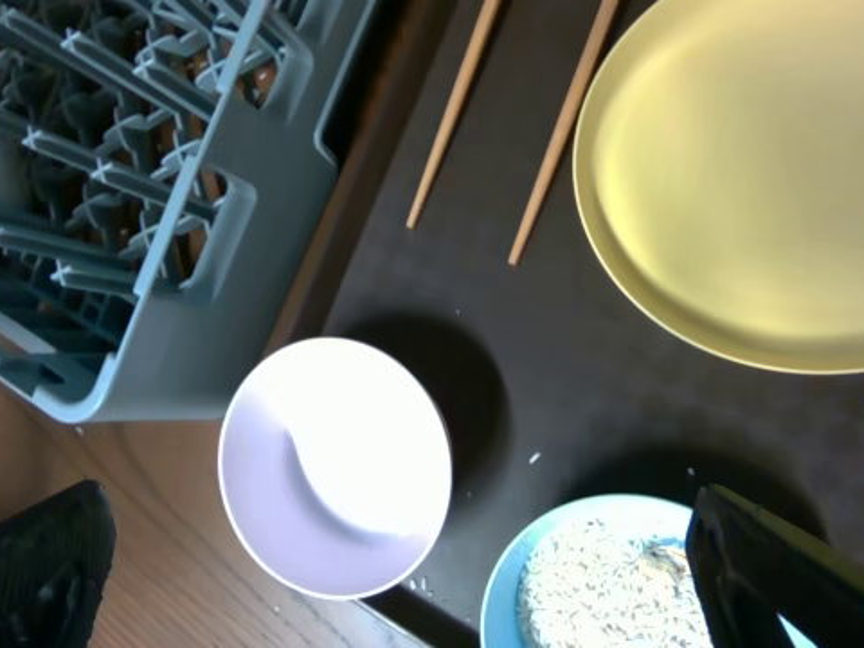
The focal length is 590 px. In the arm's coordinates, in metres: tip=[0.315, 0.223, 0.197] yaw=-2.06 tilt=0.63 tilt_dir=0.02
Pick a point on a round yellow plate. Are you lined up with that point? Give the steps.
Round yellow plate: pixel (776, 135)
Spot straight below the gripper: (535, 438)
Error right in the picture ≈ 0.109 m
Error up in the picture ≈ 0.136 m
Picture right, in the arm's axes = (cos(yaw), sin(yaw)) = (cos(-2.06), sin(-2.06)) = (-0.470, -0.883)
Picture up, in the arm's axes = (-sin(yaw), cos(yaw)) = (0.883, -0.470)
Move = error right * picture right + error up * picture up = 0.109 * (-0.470, -0.883) + 0.136 * (0.883, -0.470) = (0.069, -0.160) m
Goal = tip + move = (0.315, 0.223) + (0.069, -0.160) = (0.384, 0.063) m
Length of the move = sqrt(0.069^2 + (-0.160)^2) = 0.174 m
Lined up (within 0.02 m)? 0.174 >= 0.02, so no
